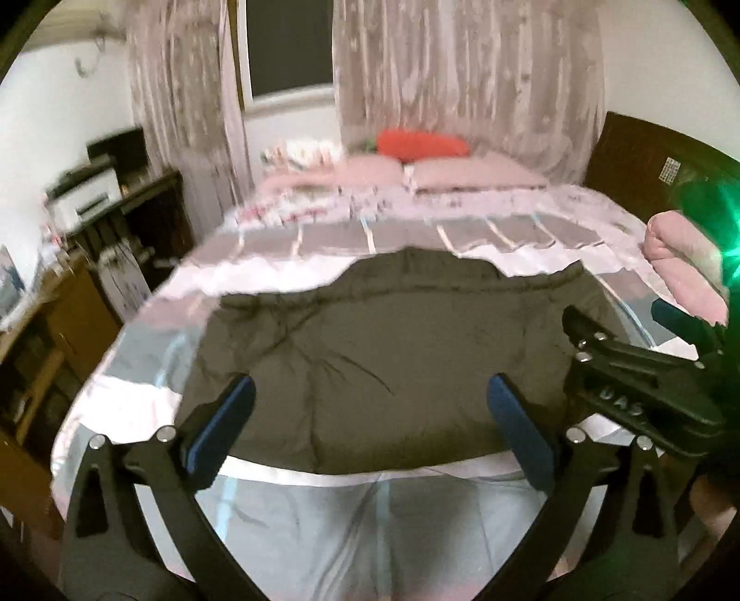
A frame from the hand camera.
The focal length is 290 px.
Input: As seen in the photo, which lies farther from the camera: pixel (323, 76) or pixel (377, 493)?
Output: Pixel (323, 76)
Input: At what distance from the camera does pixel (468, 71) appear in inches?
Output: 44.1 inches
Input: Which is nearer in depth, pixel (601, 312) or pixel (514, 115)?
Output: Pixel (601, 312)
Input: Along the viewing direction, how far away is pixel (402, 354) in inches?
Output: 11.6 inches
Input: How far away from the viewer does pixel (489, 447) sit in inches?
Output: 10.8 inches
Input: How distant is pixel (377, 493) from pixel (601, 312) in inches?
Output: 15.4 inches
